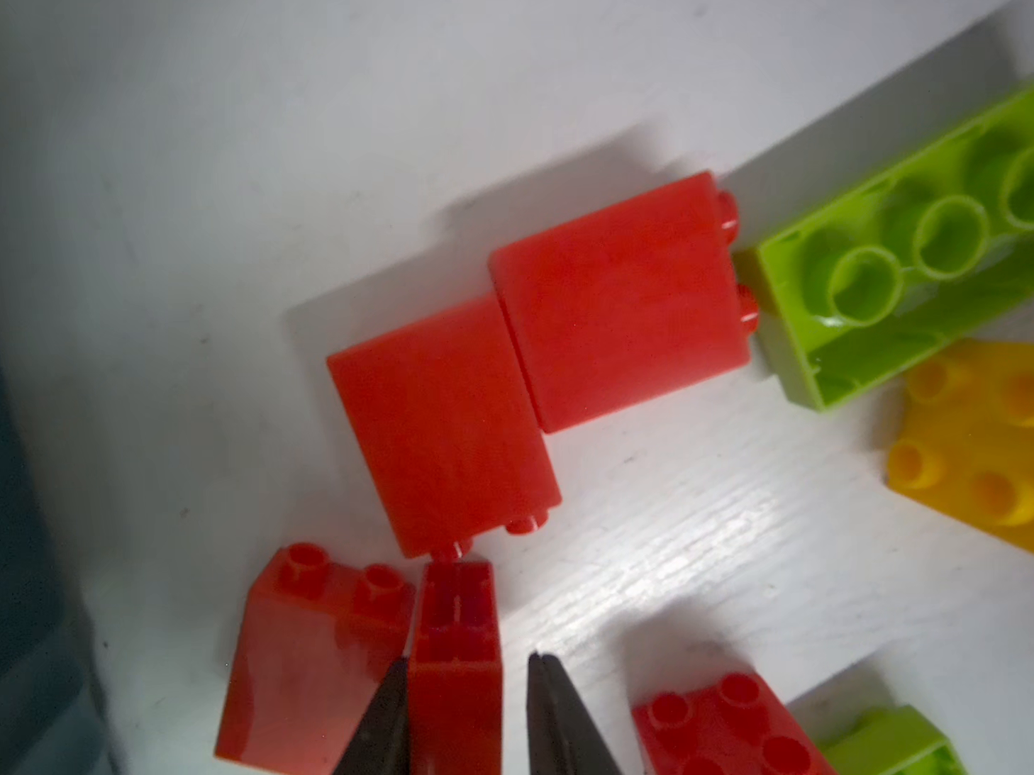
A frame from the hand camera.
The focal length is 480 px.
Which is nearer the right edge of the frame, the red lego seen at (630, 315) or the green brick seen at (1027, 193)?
the green brick
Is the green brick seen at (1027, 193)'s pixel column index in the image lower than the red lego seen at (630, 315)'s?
no
